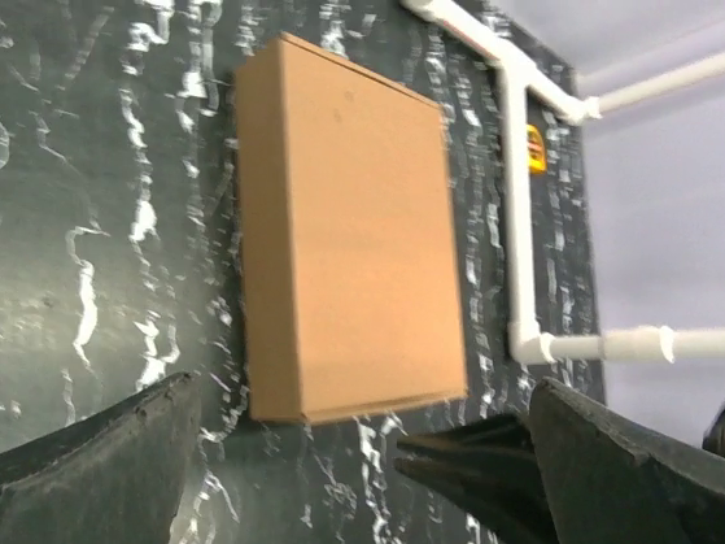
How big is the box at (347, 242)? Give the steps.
Real span ≈ 26.1 cm
Edge pixels: (335, 56), (359, 414)
Apparent span = √((359 - 335)² + (414 - 56)²) = 359 px
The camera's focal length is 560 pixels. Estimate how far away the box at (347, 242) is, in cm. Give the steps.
Distance = focal length · real span / apparent span = 560 · 26.1 / 359 = 40.7 cm
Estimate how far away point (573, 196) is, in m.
0.850
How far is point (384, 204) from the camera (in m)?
0.434
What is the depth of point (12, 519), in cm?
7.2
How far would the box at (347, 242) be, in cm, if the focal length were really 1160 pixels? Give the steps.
Distance = focal length · real span / apparent span = 1160 · 26.1 / 359 = 84.3 cm
